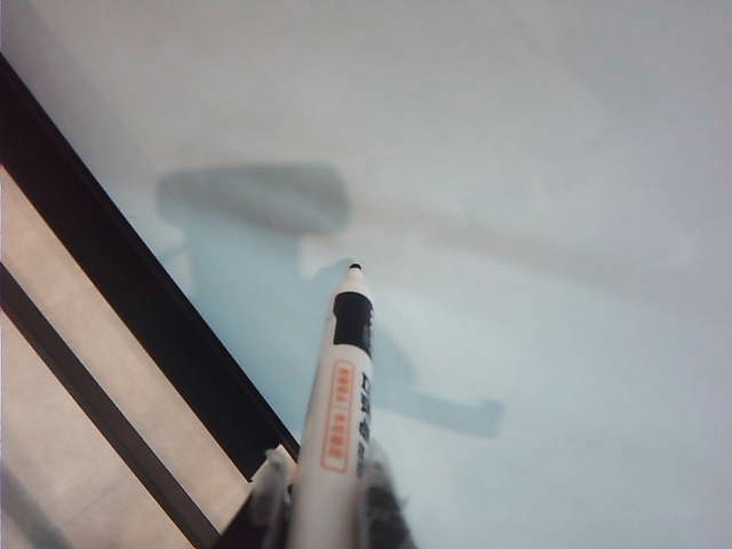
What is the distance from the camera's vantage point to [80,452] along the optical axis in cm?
82.0

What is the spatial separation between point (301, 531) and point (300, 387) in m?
0.194

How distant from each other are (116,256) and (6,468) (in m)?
0.670

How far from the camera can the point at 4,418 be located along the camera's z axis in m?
0.782

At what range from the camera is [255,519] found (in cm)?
8.1

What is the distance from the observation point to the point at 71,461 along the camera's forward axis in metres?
0.809

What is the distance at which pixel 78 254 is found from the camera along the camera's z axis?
11.60 inches

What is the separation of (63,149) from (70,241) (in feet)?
0.183

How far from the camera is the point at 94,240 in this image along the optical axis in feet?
0.984

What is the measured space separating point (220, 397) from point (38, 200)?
15.1 cm

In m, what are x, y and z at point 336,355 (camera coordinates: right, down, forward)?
(-0.009, 0.021, 0.135)

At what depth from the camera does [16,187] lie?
0.293 m

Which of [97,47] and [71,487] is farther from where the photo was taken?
[71,487]

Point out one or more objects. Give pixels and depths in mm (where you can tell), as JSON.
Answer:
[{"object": "pen", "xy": [339, 411], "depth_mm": 117}, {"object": "board", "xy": [550, 172]}]

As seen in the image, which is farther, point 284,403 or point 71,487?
point 71,487

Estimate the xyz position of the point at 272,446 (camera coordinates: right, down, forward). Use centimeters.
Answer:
(-6.0, 10.4, 31.3)

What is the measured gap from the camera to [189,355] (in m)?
0.305

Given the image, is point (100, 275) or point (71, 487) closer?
point (100, 275)
